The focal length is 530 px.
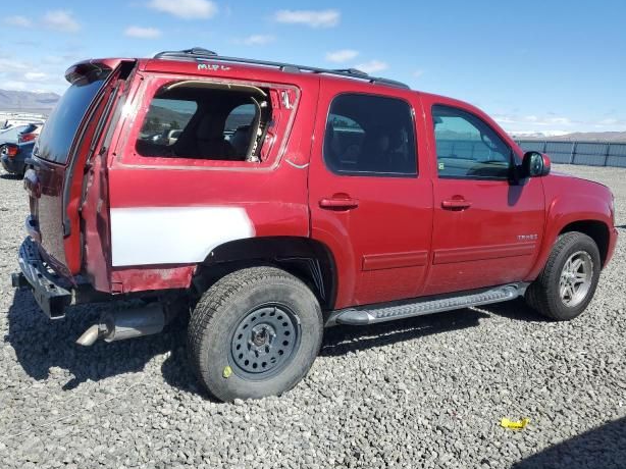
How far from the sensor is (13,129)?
18.0m

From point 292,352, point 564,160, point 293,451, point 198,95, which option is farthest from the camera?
point 564,160

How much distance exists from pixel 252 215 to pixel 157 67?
983 millimetres

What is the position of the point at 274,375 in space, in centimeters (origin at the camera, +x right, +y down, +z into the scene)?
(-25, 91, 343)

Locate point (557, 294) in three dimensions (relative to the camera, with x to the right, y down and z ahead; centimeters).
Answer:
(224, 55, 488)

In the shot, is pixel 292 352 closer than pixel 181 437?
No

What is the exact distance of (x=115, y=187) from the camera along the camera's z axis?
278 cm

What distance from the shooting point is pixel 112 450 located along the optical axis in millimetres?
2810

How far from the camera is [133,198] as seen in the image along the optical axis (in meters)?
2.82

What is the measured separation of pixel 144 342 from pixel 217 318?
1292 mm

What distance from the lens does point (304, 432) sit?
307 centimetres

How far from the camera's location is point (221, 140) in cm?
420

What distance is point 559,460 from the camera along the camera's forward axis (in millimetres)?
2929

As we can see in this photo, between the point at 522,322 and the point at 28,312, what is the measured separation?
4.42 metres

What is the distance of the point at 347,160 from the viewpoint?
357 centimetres

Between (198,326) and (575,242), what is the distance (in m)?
3.55

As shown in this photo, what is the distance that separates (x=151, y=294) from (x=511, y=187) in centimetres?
290

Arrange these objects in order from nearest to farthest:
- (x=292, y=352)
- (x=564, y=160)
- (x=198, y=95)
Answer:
(x=292, y=352)
(x=198, y=95)
(x=564, y=160)

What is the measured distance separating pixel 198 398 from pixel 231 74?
2.01 m

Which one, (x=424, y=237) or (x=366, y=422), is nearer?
(x=366, y=422)

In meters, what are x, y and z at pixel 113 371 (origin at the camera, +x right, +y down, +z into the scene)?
(-1.38, 0.95, 3.67)

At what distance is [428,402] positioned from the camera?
3463 mm
